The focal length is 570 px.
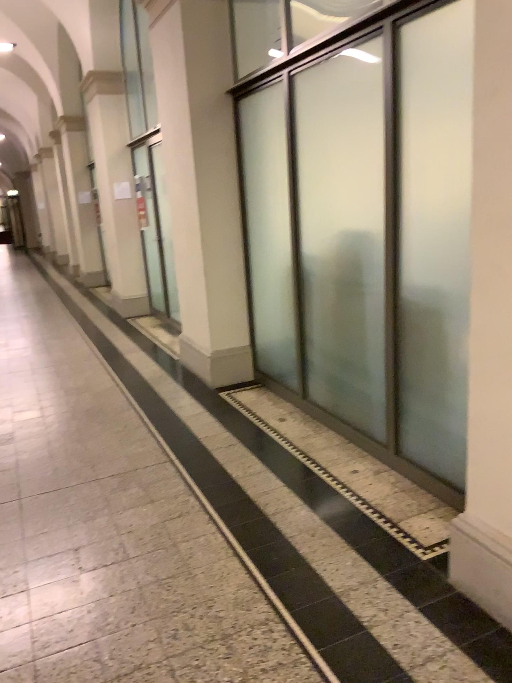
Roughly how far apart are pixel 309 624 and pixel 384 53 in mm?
2374

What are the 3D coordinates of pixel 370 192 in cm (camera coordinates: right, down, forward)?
(57, -70, 280)

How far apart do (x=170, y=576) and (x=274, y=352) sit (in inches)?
86.6

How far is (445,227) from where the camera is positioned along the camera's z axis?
2.38 meters

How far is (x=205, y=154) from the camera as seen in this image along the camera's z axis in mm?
4164

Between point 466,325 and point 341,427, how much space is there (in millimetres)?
1685

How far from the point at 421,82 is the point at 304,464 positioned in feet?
6.44

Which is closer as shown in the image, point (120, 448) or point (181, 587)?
point (181, 587)

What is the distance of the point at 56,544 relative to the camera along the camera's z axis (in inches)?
98.5

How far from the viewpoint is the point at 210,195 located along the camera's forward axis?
4250 mm

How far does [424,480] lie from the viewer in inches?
108

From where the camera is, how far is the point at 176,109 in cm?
410

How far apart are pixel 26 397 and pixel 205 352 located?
4.72ft

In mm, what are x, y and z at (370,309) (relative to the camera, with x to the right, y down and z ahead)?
(600, -127, 2939)

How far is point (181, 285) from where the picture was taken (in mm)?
4602

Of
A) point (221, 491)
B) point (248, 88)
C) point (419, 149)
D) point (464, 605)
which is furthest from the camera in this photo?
point (248, 88)

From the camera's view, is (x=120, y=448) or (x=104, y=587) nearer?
(x=104, y=587)

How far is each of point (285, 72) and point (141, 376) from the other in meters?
2.69

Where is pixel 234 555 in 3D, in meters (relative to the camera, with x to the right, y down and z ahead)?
(-0.08, 0.91, 2.35)

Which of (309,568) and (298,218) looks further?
(298,218)

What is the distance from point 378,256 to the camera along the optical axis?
2.78 metres

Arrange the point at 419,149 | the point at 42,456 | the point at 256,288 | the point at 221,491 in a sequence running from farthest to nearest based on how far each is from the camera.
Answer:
the point at 256,288 → the point at 42,456 → the point at 221,491 → the point at 419,149

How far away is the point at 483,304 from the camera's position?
5.82 ft
